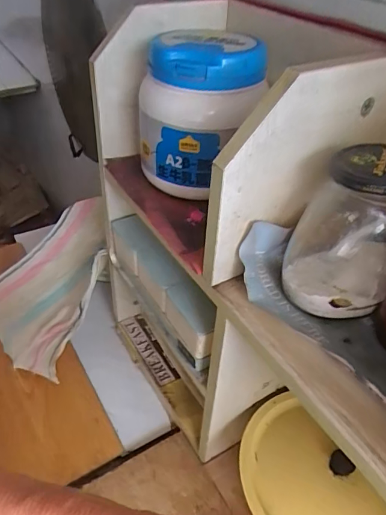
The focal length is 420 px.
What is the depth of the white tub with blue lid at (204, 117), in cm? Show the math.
Endpoints: (203, 29), (203, 199)
Actual size ≈ 19.8 cm
Apparent size = 199 - 29 = 170 px
Distance = focal length × actual size / apparent size = 420 × 19.8 / 170 = 48.9 cm
